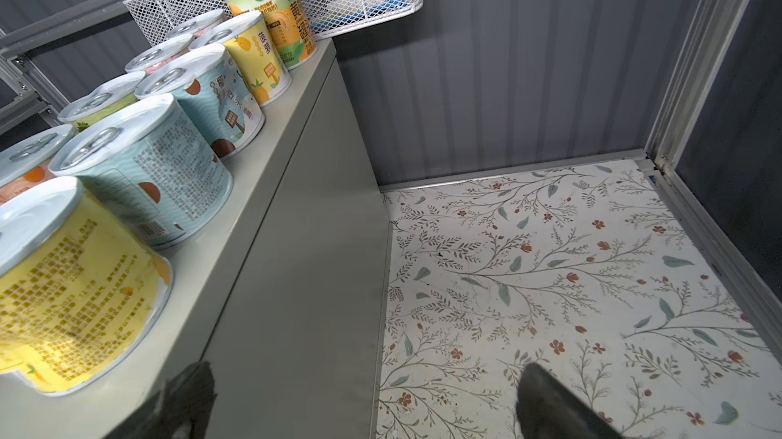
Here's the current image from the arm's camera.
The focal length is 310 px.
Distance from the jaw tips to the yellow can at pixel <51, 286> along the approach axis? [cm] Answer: 3.4 centimeters
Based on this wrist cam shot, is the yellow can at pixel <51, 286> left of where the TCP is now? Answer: yes
